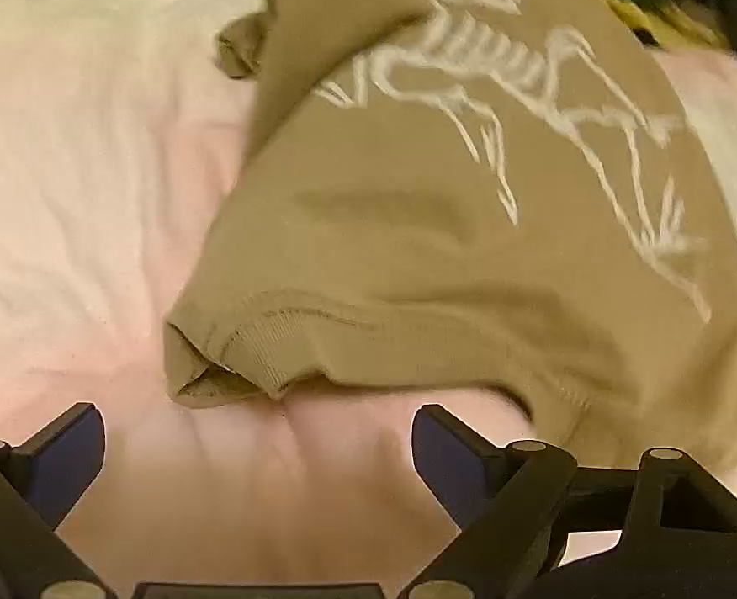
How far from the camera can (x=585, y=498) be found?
9.4 cm

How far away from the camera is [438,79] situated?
25.0cm

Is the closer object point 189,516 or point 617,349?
point 189,516

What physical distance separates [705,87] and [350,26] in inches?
13.48

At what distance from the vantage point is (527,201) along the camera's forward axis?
24.4 cm

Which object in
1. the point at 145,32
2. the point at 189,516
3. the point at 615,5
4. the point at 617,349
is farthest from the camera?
the point at 615,5

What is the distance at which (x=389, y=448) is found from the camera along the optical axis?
0.682 feet

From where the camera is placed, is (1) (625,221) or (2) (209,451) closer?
(2) (209,451)

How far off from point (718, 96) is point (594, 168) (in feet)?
0.879

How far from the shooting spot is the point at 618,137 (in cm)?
28.2

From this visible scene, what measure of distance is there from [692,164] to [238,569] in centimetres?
28.9

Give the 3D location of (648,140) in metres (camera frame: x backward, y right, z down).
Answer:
(-0.291, 0.144, -0.076)

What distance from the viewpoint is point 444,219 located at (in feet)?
0.742

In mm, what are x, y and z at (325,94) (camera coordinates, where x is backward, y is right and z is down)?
(-237, -15, -79)

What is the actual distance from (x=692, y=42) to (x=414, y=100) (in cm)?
101.3

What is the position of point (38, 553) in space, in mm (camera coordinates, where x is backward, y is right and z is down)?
(-65, -38, 32)

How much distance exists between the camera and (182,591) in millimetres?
61

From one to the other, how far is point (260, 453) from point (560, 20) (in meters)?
0.250

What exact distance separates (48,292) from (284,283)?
0.099m

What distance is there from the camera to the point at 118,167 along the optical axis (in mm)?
268

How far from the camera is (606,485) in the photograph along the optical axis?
0.095m

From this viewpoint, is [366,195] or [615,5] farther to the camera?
[615,5]

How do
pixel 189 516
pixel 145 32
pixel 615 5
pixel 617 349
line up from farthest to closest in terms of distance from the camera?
pixel 615 5 → pixel 145 32 → pixel 617 349 → pixel 189 516
